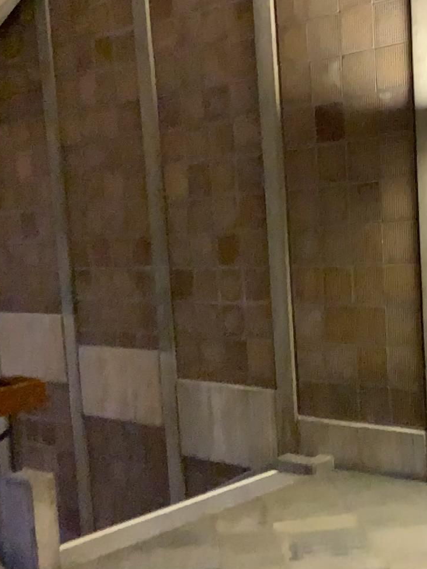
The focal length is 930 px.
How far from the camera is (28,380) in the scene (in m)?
4.55

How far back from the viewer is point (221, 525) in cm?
491

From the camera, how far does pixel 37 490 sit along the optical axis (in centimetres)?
440

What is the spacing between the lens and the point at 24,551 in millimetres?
4374
